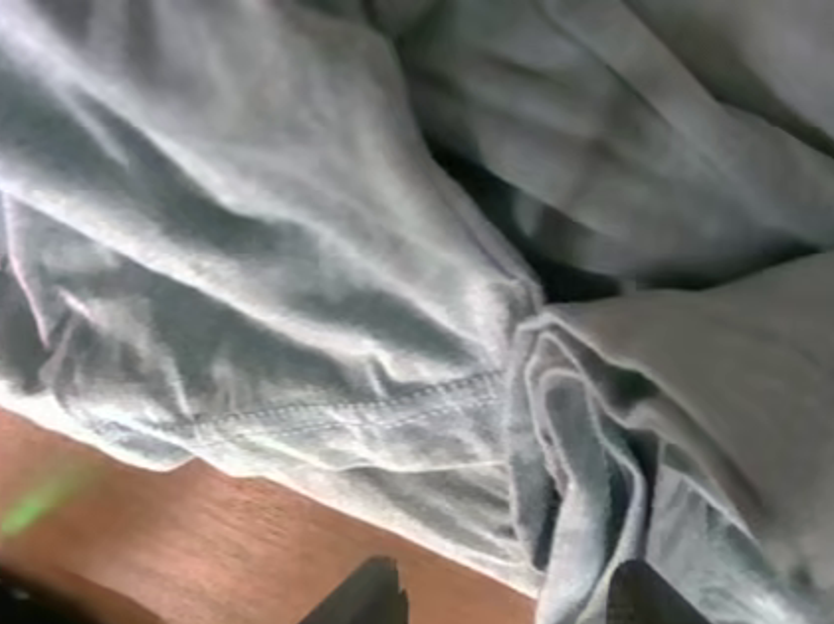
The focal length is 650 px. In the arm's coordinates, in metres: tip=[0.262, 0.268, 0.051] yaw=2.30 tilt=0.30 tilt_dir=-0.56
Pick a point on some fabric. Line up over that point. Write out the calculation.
Fabric: pixel (238, 294)
Going straight down, the gripper lands at: (554, 455)
Offset right in the picture ≈ -0.069 m
Offset up in the picture ≈ 0.023 m
Picture right, in the arm's axes = (cos(yaw), sin(yaw)) = (cos(2.30), sin(2.30)) = (-0.666, 0.746)
Picture up, in the arm's axes = (-sin(yaw), cos(yaw)) = (-0.746, -0.666)
Move = offset right × picture right + offset up × picture up = -0.069 × (-0.666, 0.746) + 0.023 × (-0.746, -0.666) = (0.029, -0.067) m
New position = tip + move = (0.262, 0.268) + (0.029, -0.067) = (0.291, 0.201) m
Distance to move = √(0.029² + (-0.067)²) = 0.073 m
Already lined up (within 0.02 m)? 0.073 ≥ 0.02, so no
